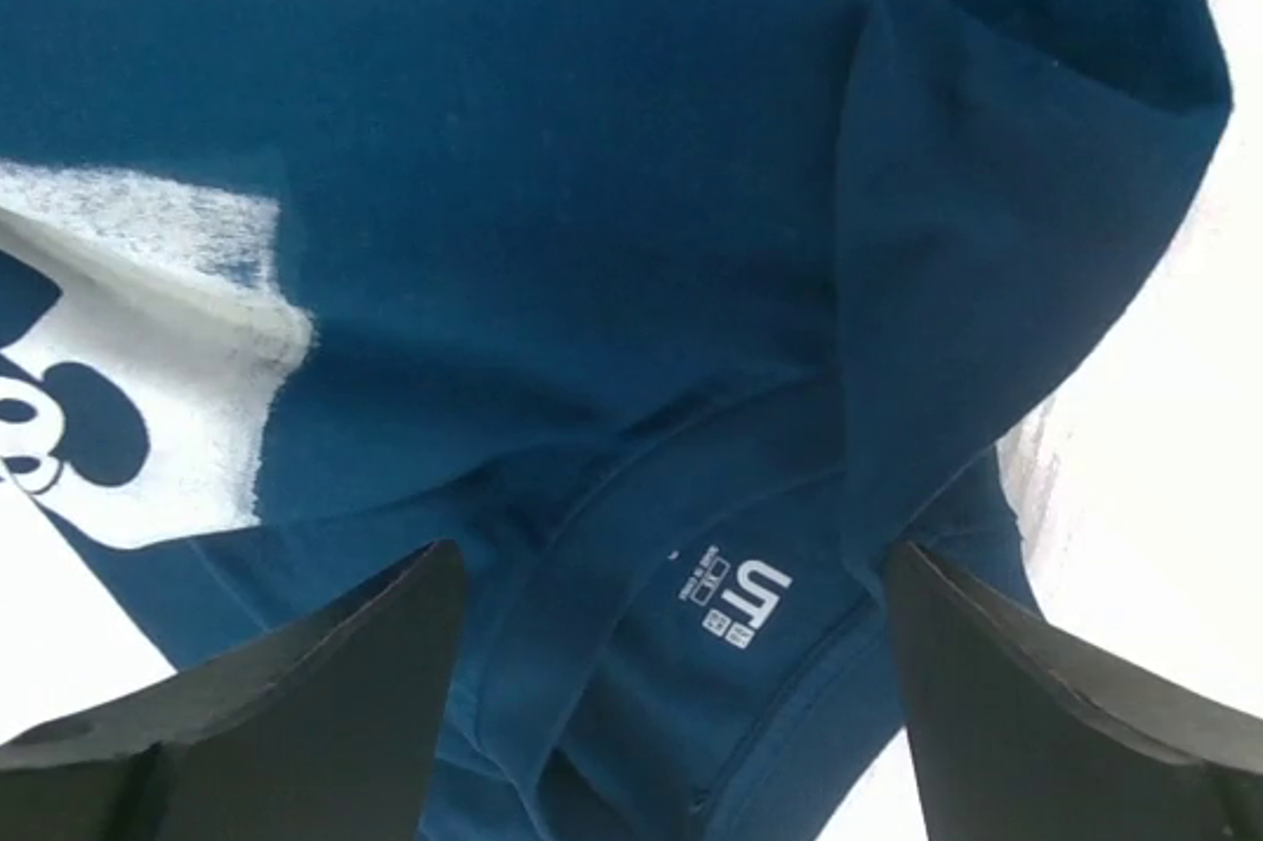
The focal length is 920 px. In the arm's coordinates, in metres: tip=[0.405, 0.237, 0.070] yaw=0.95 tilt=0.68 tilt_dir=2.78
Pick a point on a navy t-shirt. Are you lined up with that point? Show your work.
Navy t-shirt: at (507, 246)
Where the gripper would land if it went straight down: (716, 501)
Error right in the picture ≈ -0.035 m
Error up in the picture ≈ 0.052 m
Picture right, in the arm's axes = (cos(yaw), sin(yaw)) = (cos(0.95), sin(0.95)) = (0.582, 0.813)
Picture up, in the arm's axes = (-sin(yaw), cos(yaw)) = (-0.813, 0.582)
Move = error right × picture right + error up × picture up = -0.035 × (0.582, 0.813) + 0.052 × (-0.813, 0.582) = (-0.063, 0.002) m
New position = tip + move = (0.405, 0.237) + (-0.063, 0.002) = (0.342, 0.239) m
Distance to move = √((-0.063)² + 0.002²) = 0.063 m
Lined up (within 0.02 m)? 0.063 ≥ 0.02, so no
